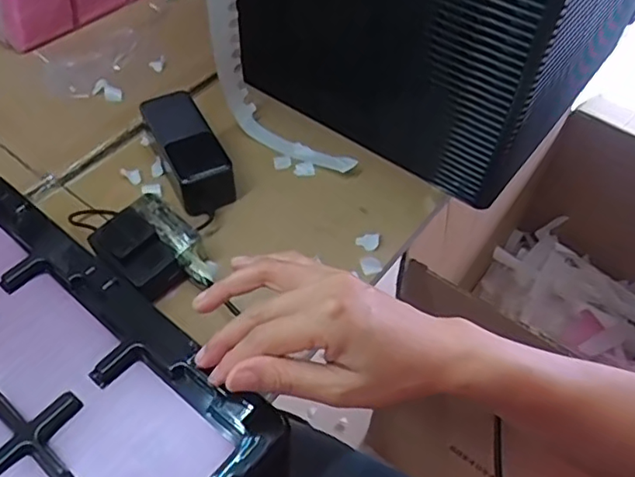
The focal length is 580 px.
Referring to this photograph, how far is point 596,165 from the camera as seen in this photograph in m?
1.101

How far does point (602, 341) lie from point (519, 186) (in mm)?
346

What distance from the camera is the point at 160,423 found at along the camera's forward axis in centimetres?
35.9

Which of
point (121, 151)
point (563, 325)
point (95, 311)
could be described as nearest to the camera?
point (95, 311)

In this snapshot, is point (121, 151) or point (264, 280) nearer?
point (264, 280)

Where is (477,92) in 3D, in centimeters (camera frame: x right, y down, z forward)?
(15.0, -13.7, 54.5)

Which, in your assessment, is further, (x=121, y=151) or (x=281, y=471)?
(x=121, y=151)

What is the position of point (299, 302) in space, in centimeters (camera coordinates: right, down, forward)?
(-1.0, 3.7, 33.5)

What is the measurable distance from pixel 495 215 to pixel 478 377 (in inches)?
38.97

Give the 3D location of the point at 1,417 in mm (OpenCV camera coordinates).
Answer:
(-194, 110, 357)

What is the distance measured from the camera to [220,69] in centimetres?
59.5

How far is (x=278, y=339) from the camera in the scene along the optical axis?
1.070 feet

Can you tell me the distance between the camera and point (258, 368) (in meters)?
0.324

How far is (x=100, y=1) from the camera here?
29.30 inches

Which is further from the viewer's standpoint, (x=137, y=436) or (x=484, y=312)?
(x=484, y=312)

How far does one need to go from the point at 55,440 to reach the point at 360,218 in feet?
1.100

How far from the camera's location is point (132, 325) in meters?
0.394

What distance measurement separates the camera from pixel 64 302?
0.409 m

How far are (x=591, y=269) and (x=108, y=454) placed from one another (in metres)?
1.107

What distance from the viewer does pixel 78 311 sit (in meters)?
0.404

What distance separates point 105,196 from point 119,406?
0.934 ft

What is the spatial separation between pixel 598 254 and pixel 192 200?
957mm

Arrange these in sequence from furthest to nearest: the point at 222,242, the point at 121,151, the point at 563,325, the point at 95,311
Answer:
the point at 563,325 → the point at 121,151 → the point at 222,242 → the point at 95,311
